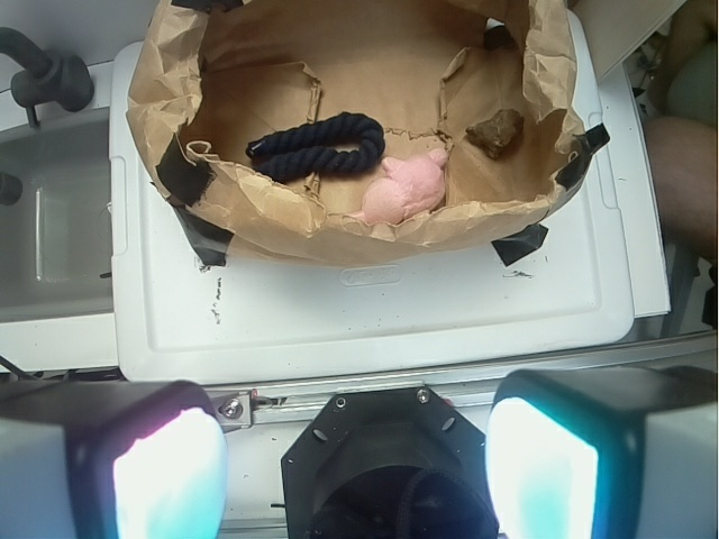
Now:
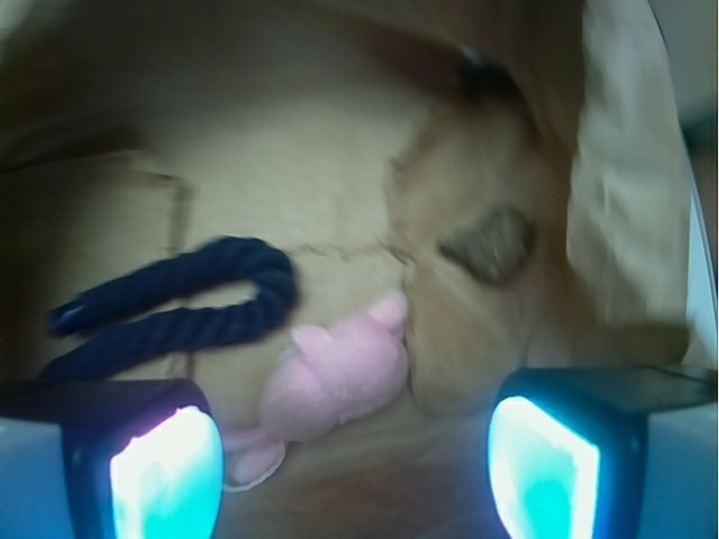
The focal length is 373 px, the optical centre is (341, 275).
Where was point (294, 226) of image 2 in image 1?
[383, 116]
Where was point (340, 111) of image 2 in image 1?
[414, 56]
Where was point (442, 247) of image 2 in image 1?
[468, 133]
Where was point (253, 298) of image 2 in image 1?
[359, 148]
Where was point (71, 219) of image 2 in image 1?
[254, 101]
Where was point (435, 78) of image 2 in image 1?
[470, 41]
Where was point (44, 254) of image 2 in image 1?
[235, 118]
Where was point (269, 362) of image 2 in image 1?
[362, 189]
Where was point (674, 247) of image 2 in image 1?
[566, 83]
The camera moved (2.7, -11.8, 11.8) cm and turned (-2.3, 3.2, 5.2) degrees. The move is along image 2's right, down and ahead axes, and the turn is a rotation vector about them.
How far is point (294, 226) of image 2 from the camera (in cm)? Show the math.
Same point in image 1: (383, 116)
Lens distortion: small
With the camera's turn undone = (383, 116) rotated by (2.3, -3.2, -5.2) degrees = (347, 96)
Disparity in y = 96 - 226 = -130 px
Pixels from centre = 96 - 275 = -179 px
Depth = (focal length * move down - pixels from centre * move ahead) / disparity = (373 * (-11.8) - (-179) * 11.8) / (-130) = (-4401.4 - (-2112.2)) / (-130) = -2289.2 / (-130) = 17.6 cm
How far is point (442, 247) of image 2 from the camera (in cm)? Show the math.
Same point in image 1: (468, 133)
Lens distortion: small
With the camera's turn undone = (468, 133) rotated by (2.3, -3.2, -5.2) degrees = (433, 108)
Disparity in y = 108 - 247 = -139 px
Pixels from centre = 108 - 275 = -167 px
Depth = (focal length * move down - pixels from centre * move ahead) / disparity = (373 * (-11.8) - (-167) * 11.8) / (-139) = (-4401.4 - (-1970.6)) / (-139) = -2430.8 / (-139) = 17.5 cm
